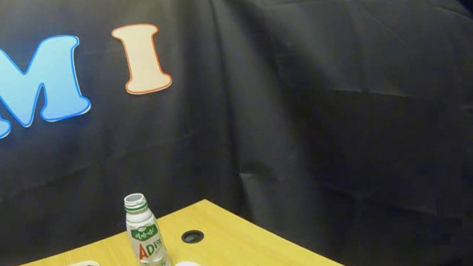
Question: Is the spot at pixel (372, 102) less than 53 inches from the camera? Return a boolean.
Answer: True

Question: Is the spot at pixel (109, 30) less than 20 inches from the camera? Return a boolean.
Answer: False

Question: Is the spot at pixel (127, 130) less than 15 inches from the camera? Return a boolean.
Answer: False

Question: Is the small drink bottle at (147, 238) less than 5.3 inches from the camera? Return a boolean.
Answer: False

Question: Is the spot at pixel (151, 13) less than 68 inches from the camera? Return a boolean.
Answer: True

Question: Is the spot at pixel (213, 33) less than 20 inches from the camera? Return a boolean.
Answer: False

